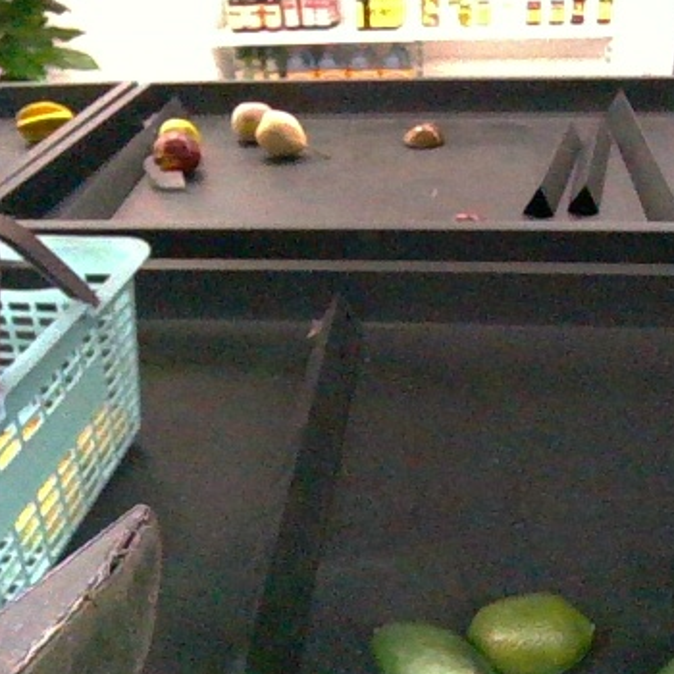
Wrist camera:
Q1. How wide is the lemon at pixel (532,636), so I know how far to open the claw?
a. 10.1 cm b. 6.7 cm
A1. b

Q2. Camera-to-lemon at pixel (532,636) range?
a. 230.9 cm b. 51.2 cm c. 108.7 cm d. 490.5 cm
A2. b

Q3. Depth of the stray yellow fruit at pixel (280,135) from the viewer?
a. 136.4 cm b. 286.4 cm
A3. a

